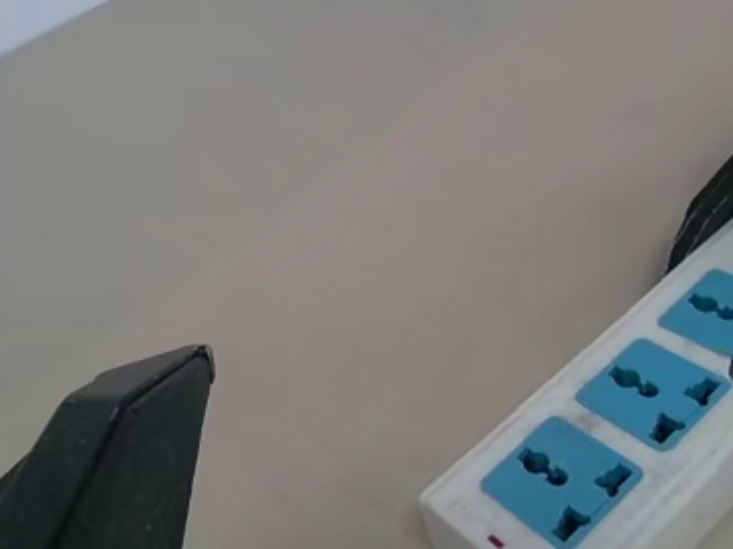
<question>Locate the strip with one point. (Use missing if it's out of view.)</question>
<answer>(x=639, y=431)</answer>
